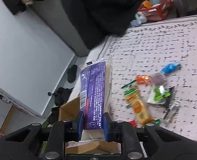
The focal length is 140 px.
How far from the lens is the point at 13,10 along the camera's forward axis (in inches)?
45.98

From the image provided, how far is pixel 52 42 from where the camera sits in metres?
1.608

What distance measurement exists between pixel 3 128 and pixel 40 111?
1.285m

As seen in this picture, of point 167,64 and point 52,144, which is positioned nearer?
point 52,144

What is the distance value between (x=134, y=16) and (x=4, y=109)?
250.3 cm

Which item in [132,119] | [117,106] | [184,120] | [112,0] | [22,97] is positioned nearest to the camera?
[184,120]

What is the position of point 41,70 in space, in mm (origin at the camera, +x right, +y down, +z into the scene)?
(-634, -109, 1494)

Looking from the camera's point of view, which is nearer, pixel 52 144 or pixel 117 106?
pixel 52 144

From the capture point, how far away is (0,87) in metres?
1.127

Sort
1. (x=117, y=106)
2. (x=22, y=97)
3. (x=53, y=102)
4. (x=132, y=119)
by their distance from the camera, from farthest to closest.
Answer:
(x=53, y=102), (x=22, y=97), (x=117, y=106), (x=132, y=119)

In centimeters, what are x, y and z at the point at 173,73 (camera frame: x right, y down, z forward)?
(22.8, -2.0, 38.9)

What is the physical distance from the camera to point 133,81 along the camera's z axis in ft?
1.480

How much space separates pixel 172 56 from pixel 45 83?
1.388 m

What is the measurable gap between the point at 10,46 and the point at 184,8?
149.5cm

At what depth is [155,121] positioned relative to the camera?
1.082 ft

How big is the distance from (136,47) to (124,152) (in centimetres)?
54.9

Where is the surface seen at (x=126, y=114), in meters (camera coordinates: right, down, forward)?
(0.087, 0.107, 0.419)

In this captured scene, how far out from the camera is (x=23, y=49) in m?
1.332

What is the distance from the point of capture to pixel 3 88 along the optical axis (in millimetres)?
1156

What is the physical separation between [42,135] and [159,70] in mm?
429

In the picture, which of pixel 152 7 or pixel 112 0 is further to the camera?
pixel 112 0

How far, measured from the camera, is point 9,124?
1987 millimetres

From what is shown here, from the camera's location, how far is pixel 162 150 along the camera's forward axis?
0.186 ft
